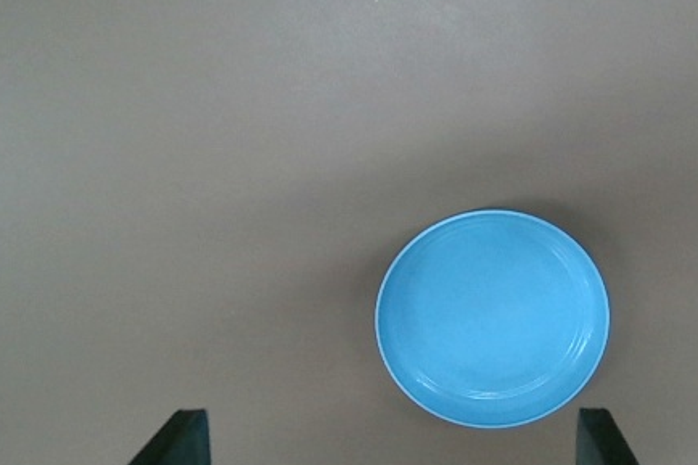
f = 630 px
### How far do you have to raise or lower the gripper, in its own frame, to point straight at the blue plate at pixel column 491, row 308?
7.5 cm down

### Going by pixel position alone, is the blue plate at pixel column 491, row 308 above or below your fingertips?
above

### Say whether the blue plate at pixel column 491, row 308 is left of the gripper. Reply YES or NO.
NO

